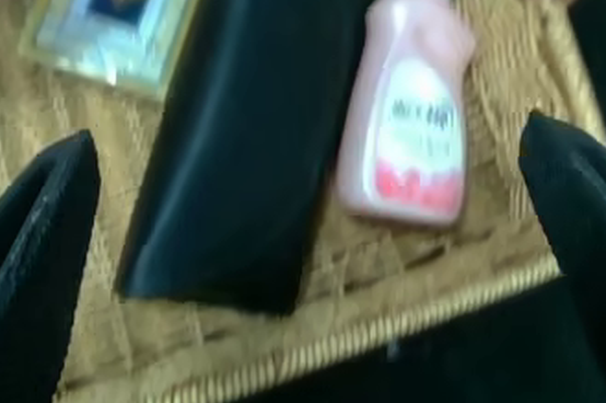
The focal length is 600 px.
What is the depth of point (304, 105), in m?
0.236
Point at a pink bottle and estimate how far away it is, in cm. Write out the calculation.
Location: (402, 155)
Opposite edges: (358, 75), (461, 88)
Apparent span = sqrt((461 - 358)^2 + (88 - 75)^2) = 104 px
True span: about 4.4 cm
Distance from the camera = focal length * true span / apparent span = 600 * 4.4 / 104 = 25.4 cm
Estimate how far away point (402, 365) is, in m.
0.261
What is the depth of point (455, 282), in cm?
21.5
